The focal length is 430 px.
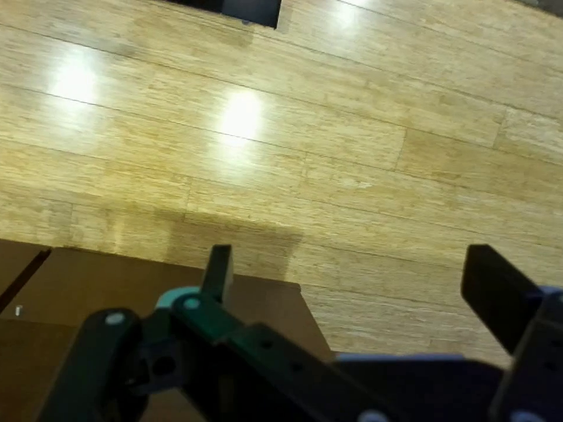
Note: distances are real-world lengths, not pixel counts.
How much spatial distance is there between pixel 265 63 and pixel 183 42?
221 millimetres

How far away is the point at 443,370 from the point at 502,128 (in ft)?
4.765

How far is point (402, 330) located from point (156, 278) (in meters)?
0.870

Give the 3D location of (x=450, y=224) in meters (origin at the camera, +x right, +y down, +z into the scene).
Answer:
(0.549, 0.045, 1.425)

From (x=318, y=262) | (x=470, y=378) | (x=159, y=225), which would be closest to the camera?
(x=470, y=378)

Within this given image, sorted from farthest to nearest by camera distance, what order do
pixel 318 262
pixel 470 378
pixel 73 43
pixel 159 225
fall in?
1. pixel 318 262
2. pixel 159 225
3. pixel 73 43
4. pixel 470 378

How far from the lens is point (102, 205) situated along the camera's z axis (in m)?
1.184

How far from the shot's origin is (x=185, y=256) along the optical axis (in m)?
1.274

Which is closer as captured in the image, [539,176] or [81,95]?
[81,95]

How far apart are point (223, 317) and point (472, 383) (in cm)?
5.9

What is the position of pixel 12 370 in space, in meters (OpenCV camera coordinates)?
(-0.251, 0.148, 0.392)

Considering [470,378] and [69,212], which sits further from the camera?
[69,212]

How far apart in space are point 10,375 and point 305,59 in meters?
1.027

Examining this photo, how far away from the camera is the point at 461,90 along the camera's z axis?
4.261ft

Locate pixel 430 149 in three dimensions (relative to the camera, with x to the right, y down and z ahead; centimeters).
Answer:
(45.5, -19.0, 133.4)

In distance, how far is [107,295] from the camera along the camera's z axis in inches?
39.07

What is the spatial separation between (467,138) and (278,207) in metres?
0.622

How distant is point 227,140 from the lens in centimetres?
120.4

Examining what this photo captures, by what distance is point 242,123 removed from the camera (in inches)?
47.17

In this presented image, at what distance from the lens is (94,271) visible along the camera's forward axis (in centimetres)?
109.3

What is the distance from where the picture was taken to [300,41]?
3.830 feet

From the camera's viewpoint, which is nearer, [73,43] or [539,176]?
[73,43]

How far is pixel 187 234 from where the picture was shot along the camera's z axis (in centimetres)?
125.6
